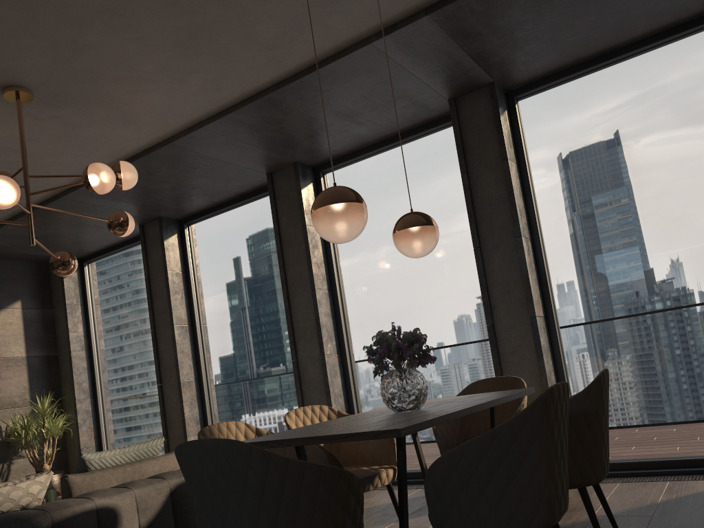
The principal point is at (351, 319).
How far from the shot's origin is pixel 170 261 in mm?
6621

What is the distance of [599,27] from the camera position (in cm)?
403

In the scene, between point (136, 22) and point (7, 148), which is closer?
point (136, 22)

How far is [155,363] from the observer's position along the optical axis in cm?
666

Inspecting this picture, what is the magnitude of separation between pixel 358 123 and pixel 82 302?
4.70 meters

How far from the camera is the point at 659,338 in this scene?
4228 mm

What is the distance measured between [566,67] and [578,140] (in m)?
0.55

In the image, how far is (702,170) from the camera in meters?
4.09

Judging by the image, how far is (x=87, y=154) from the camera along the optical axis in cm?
491

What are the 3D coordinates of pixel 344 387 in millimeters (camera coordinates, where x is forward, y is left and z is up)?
(5586, 73, -623)

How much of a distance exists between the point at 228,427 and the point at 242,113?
8.48 ft

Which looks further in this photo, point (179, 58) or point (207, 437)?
point (179, 58)

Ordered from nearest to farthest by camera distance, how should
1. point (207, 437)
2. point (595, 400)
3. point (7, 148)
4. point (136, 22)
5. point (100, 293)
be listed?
1. point (595, 400)
2. point (207, 437)
3. point (136, 22)
4. point (7, 148)
5. point (100, 293)

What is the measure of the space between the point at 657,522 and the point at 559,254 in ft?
7.04

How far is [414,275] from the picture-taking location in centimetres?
527

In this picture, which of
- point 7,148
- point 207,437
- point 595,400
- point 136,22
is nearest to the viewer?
point 595,400

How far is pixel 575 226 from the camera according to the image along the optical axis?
4540 mm

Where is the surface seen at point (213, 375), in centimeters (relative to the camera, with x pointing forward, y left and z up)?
(660, 151, -61)

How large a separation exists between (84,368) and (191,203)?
280cm

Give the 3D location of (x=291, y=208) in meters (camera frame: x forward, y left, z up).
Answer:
(5.67, 0.56, 1.04)

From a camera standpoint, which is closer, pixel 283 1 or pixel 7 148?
pixel 283 1

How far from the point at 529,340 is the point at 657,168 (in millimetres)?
1484

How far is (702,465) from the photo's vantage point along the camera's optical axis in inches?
160
